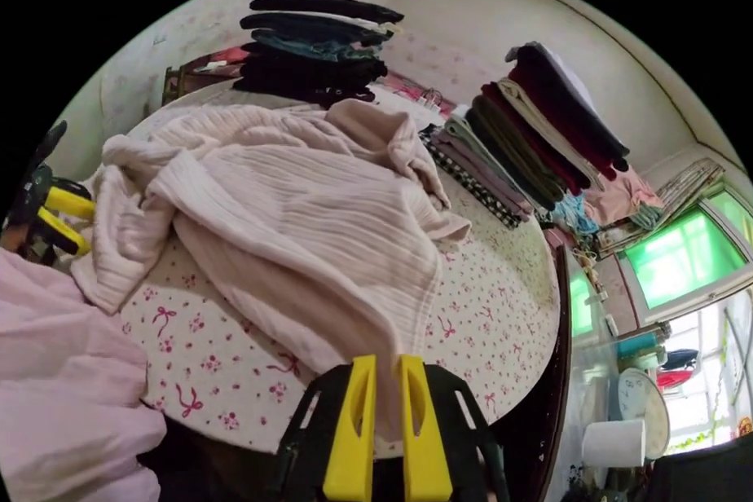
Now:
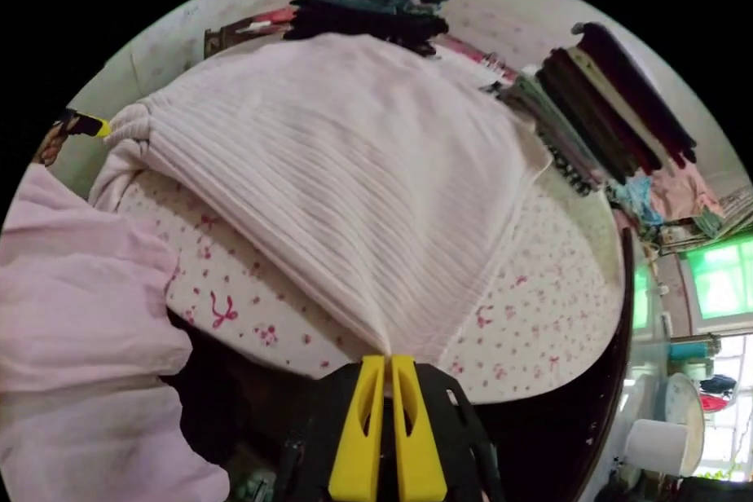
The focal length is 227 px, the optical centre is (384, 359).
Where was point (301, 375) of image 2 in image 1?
[264, 452]
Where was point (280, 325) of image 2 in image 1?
[240, 410]
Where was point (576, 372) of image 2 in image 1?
[515, 401]
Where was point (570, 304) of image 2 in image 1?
[502, 341]
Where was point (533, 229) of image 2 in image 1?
[460, 279]
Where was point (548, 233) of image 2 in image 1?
[475, 279]
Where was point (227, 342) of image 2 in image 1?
[196, 429]
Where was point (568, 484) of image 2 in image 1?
[527, 498]
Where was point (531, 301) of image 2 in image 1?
[461, 350]
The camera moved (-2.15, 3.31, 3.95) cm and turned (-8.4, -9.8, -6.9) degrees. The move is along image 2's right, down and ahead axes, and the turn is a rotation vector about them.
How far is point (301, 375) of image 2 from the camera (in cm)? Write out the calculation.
In image 1: (264, 452)
Lens distortion: too large to triangulate
Estimated depth ≈ 18.0 cm
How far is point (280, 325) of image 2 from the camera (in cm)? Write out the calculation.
In image 1: (240, 410)
Lens distortion: too large to triangulate
Estimated depth ≈ 17.6 cm
